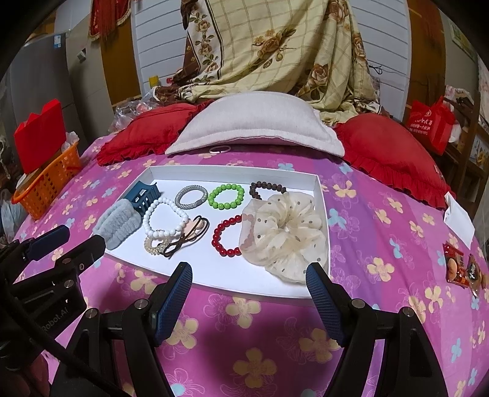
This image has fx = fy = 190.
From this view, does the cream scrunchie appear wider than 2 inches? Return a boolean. true
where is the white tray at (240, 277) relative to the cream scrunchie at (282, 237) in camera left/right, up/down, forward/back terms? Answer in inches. 1.9 inches to the left, 1.9 inches down, 0.0 inches forward
